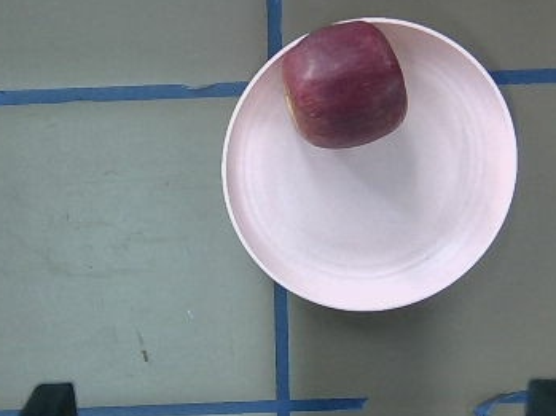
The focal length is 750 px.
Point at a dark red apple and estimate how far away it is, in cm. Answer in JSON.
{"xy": [344, 82], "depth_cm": 43.4}
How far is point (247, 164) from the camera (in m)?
0.514
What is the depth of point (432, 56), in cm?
49.4
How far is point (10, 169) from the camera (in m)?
0.526
